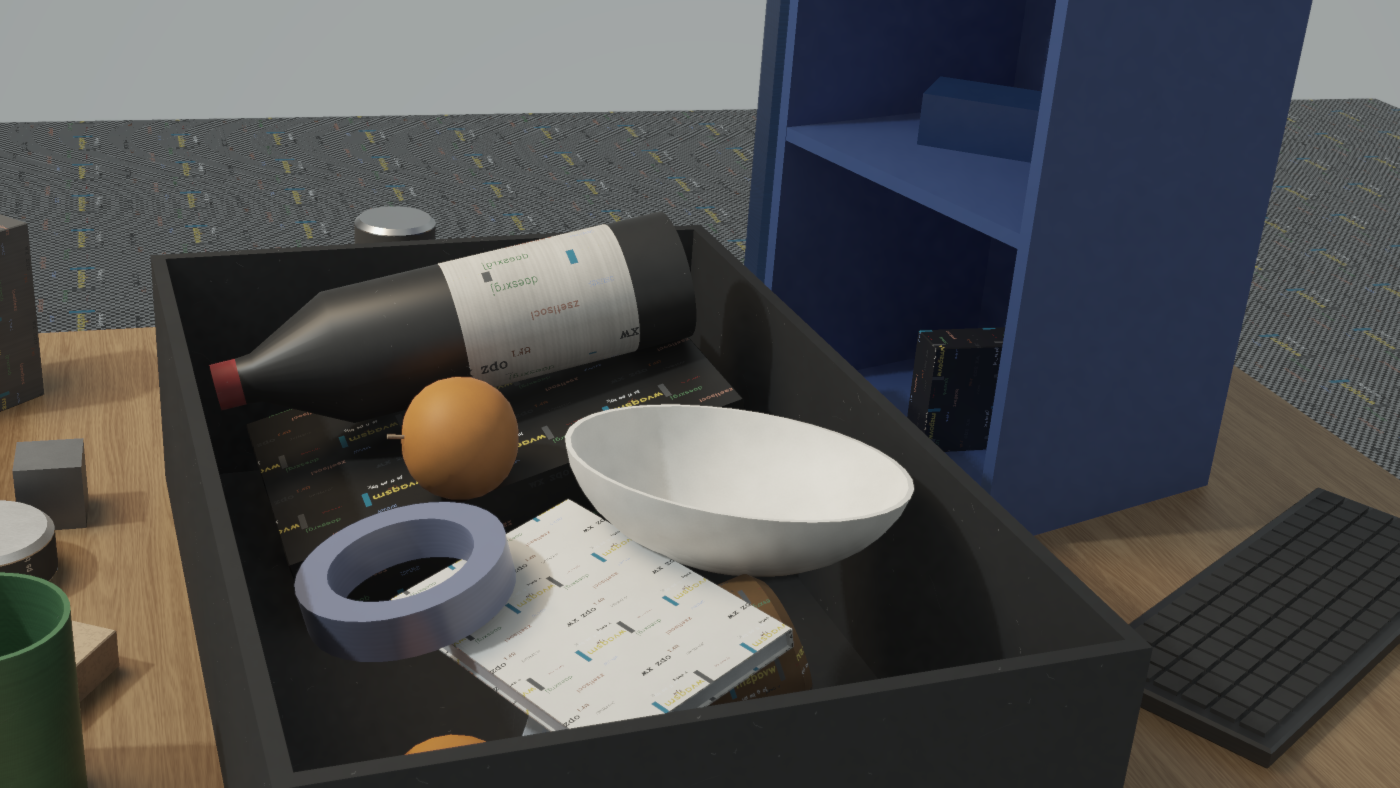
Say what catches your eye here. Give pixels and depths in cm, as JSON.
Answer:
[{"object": "bottle", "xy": [473, 322], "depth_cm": 108.8}, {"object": "block", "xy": [53, 480], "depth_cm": 113.7}]

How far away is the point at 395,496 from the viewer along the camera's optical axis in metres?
1.074

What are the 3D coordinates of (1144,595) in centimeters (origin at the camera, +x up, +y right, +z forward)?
(-13.8, 30.5, 117.4)

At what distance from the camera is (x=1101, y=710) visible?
2.618 ft

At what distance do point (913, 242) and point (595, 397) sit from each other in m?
0.423

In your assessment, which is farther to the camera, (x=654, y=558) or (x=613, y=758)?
(x=654, y=558)

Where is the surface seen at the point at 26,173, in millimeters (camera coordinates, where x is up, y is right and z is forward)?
(609, -1860, 4719)

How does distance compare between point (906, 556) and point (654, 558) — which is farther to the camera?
point (906, 556)

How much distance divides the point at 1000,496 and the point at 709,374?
0.769 ft

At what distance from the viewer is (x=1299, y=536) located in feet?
4.065

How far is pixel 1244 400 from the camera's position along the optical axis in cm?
149.4

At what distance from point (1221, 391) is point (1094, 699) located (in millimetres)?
567

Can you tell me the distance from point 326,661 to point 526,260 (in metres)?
0.284

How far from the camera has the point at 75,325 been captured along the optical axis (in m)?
3.795

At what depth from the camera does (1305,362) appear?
13.469 feet

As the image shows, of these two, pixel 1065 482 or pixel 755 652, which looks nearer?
pixel 755 652

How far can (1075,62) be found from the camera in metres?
1.078

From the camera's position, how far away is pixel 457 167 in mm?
5042
